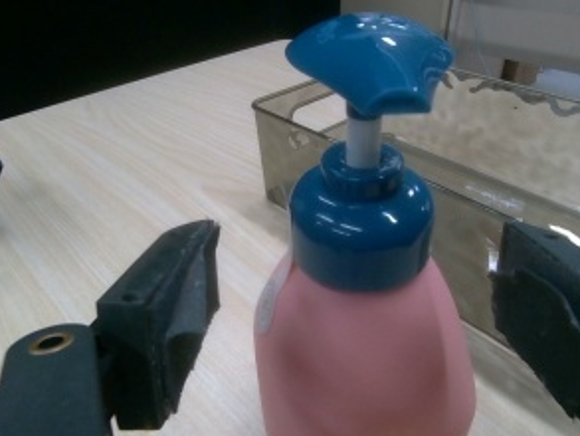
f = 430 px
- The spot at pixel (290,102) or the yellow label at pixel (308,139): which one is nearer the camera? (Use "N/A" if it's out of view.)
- N/A
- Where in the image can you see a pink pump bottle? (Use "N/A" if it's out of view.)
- (363,357)
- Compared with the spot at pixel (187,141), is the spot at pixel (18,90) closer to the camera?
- No
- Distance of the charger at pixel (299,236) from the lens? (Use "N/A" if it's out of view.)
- N/A
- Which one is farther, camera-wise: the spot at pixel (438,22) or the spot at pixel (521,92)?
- The spot at pixel (438,22)
